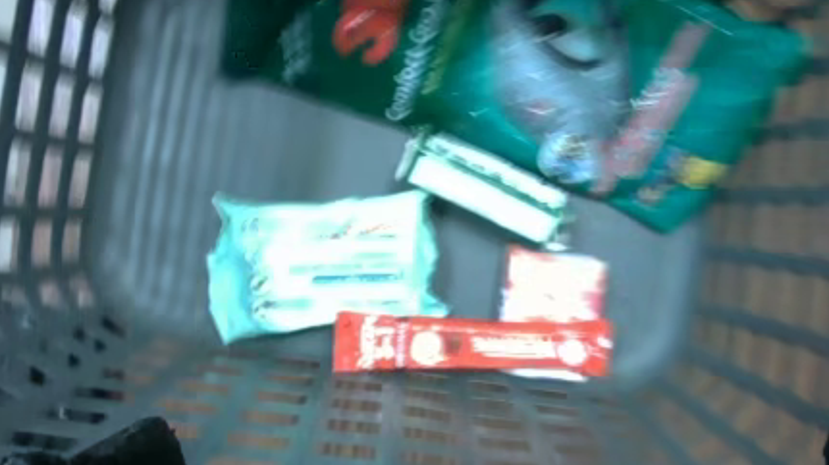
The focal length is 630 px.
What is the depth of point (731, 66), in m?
0.345
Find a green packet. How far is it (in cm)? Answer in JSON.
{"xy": [452, 20], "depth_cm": 34.6}
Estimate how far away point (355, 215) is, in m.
0.352
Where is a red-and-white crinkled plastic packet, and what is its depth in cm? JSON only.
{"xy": [382, 342], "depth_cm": 35.4}
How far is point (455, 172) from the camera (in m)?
0.369
